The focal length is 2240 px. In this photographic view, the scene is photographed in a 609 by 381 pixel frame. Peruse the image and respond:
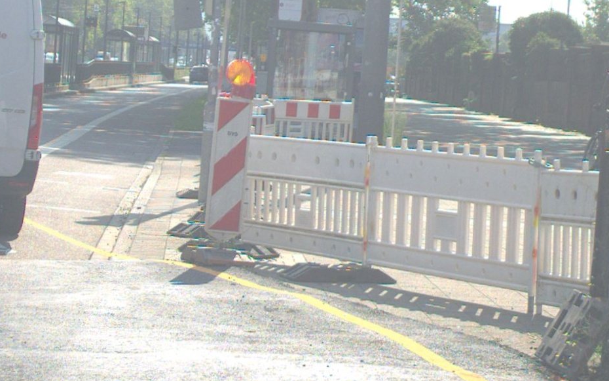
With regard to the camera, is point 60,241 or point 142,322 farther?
point 60,241

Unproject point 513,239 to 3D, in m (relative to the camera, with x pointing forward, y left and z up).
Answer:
(15.85, -1.48, -0.34)

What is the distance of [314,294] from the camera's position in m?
16.5

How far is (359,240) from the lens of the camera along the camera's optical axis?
58.4 ft

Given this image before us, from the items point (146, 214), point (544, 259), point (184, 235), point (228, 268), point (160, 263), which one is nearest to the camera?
point (544, 259)

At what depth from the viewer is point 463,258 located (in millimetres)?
16414

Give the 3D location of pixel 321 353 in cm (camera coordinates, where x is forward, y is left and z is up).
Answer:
(1235, -10, -89)

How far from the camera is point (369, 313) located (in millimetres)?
14425

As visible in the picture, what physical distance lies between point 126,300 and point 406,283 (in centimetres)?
293

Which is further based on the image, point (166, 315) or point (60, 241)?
point (60, 241)

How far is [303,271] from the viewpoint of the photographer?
60.0ft

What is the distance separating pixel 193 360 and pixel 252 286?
4.26m

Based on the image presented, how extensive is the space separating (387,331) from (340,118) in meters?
26.4

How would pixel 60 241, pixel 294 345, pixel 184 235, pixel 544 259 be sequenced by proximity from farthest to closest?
pixel 184 235
pixel 60 241
pixel 544 259
pixel 294 345

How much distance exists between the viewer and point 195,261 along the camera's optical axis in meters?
18.7

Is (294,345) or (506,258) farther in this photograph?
(506,258)

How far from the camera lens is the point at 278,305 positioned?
1466cm

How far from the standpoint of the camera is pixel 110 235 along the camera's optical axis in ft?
70.6

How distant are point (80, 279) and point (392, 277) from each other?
7.94ft

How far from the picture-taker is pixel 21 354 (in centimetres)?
1211

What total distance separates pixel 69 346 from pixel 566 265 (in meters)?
4.10

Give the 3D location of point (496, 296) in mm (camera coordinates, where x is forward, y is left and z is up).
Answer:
(17224, -1468, -802)

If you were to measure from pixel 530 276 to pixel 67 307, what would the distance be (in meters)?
3.40
